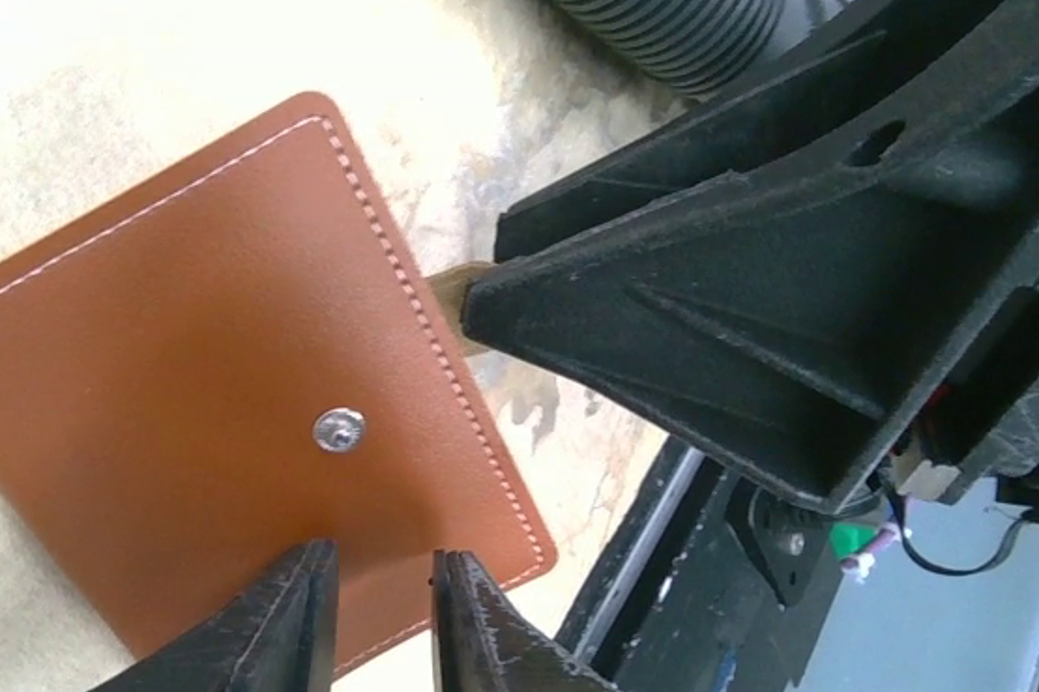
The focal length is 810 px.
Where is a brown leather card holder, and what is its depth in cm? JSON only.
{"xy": [135, 363], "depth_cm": 12.9}
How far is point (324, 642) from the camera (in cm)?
14.0
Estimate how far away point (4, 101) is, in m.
0.139
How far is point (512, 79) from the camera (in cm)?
22.3
